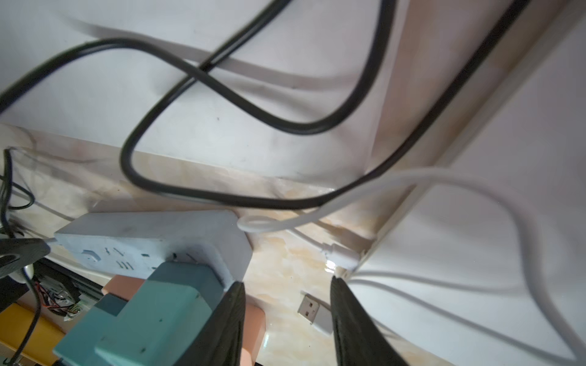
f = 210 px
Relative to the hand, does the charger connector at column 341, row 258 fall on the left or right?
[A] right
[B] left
[A] right
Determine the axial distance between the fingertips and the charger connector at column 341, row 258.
0.7 inches
